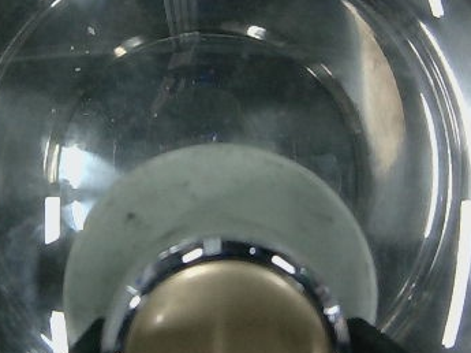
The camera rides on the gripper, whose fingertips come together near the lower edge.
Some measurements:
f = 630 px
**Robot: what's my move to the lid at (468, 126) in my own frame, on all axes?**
right by 88 mm; up by 47 mm; forward by 65 mm

